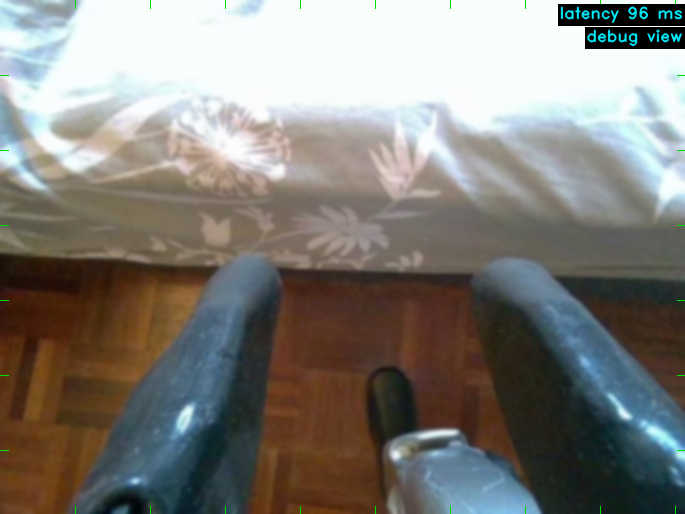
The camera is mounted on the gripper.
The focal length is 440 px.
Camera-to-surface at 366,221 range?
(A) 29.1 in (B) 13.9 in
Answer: B
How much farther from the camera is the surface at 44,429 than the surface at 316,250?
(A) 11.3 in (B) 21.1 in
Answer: A
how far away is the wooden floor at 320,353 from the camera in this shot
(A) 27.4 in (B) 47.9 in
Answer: A
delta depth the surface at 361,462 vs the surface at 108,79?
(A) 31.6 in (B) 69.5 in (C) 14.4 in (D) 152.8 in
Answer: C
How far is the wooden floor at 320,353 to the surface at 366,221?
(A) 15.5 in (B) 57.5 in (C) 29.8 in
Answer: A
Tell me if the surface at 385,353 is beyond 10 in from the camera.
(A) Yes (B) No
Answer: A
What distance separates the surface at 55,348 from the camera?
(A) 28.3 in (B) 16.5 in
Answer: A
